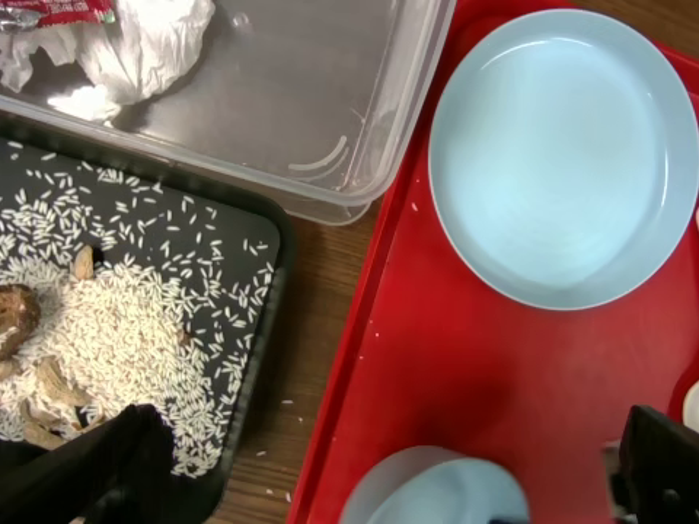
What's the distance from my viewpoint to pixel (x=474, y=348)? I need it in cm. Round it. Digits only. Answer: 30
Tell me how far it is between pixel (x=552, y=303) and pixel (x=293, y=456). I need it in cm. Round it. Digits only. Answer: 19
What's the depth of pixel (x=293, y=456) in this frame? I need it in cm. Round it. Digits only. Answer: 30
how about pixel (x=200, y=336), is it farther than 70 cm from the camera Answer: nope
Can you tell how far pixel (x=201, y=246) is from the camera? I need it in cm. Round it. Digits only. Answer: 29
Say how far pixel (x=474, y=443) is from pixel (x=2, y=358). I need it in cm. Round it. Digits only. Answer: 28
